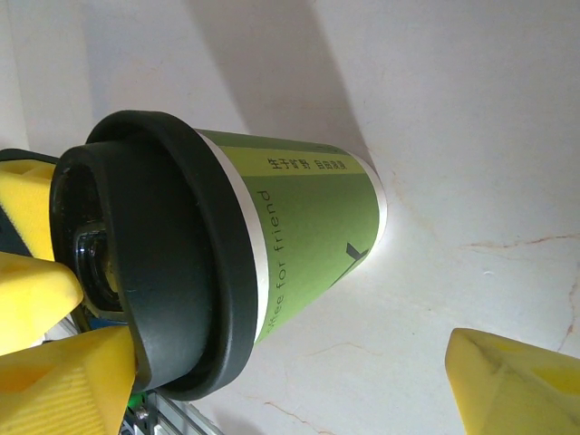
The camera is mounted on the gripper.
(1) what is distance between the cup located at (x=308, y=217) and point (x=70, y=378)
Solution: 2.8in
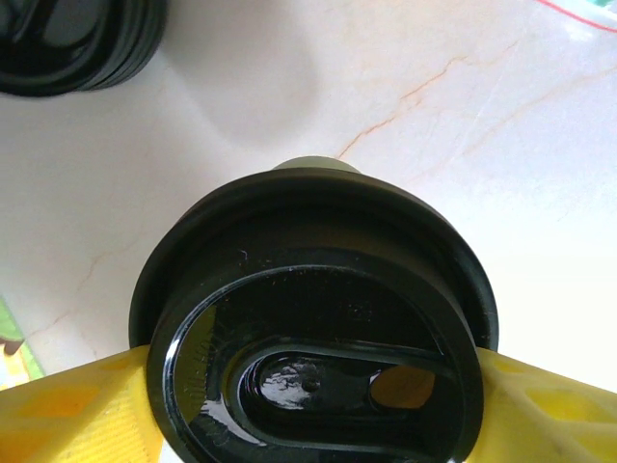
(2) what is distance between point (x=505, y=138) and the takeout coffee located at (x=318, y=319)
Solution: 7.1in
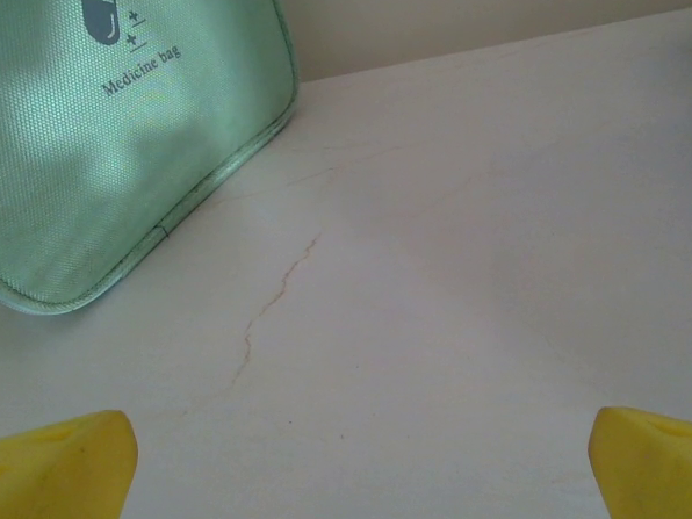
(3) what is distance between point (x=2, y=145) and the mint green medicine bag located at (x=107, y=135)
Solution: 1.9in
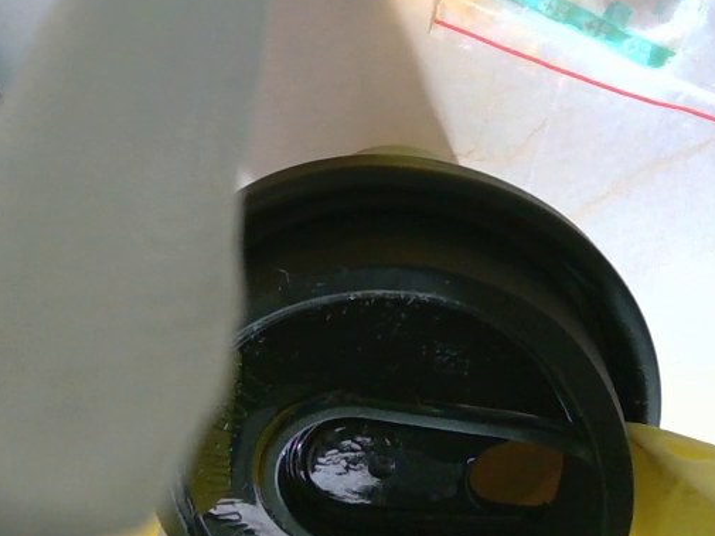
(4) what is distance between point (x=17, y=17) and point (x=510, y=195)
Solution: 7.0in
